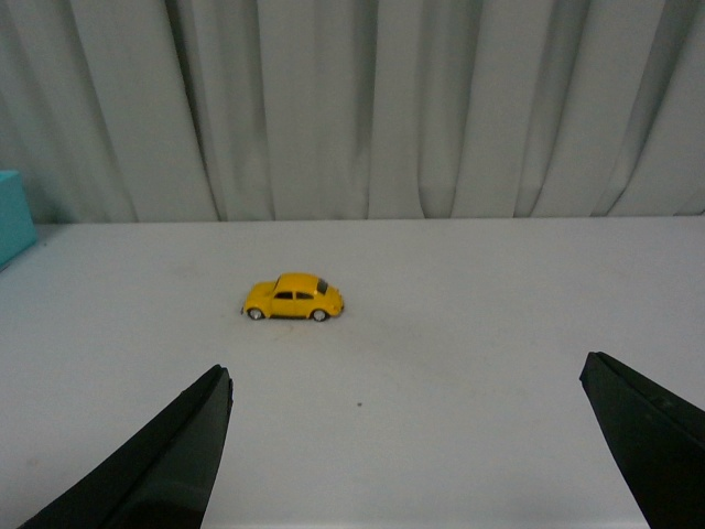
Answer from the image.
**Question:** Would a ruler show the toy at pixel (294, 299) as wider than 90 millimeters? Format: JSON
**Answer:** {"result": false}

**Question:** Figure out the length of the toy at pixel (294, 299). [millimetres] Format: JSON
**Answer:** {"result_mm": 106}

**Question:** For this image, determine the depth of the toy at pixel (294, 299). [millimetres] Format: JSON
**Answer:** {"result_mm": 479}

